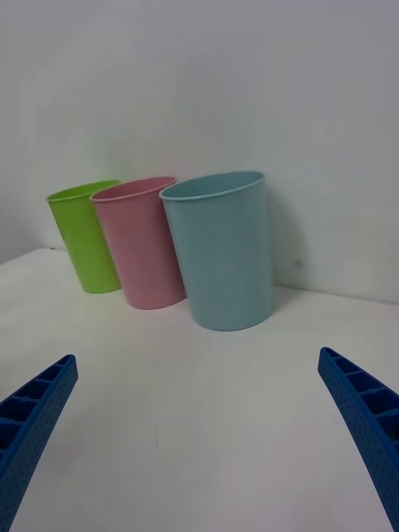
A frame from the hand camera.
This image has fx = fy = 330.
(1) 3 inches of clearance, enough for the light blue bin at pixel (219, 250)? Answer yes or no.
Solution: no
